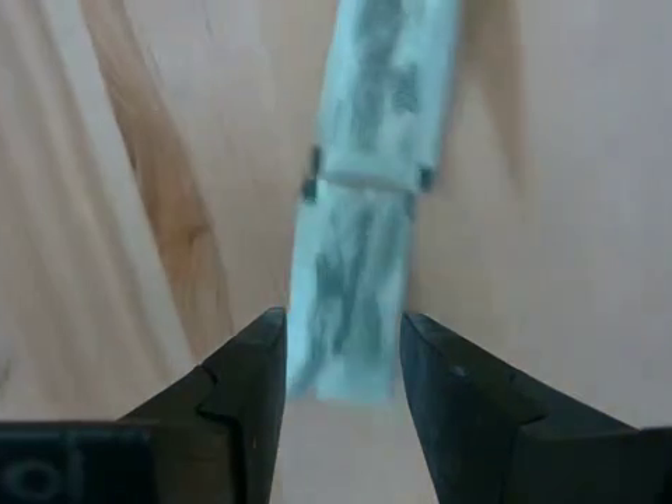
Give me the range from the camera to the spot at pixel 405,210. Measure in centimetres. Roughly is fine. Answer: Roughly 13 centimetres from the viewpoint.
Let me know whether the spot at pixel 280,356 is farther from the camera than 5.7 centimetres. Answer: yes
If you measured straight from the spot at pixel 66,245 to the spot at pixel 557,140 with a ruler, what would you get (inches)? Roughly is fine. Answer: Approximately 6 inches.
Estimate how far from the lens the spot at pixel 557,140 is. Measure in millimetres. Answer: The spot at pixel 557,140 sits about 143 millimetres away.
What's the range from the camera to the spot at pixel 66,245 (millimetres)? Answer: It's about 118 millimetres away.
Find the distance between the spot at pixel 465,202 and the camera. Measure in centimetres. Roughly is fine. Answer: 14 centimetres.
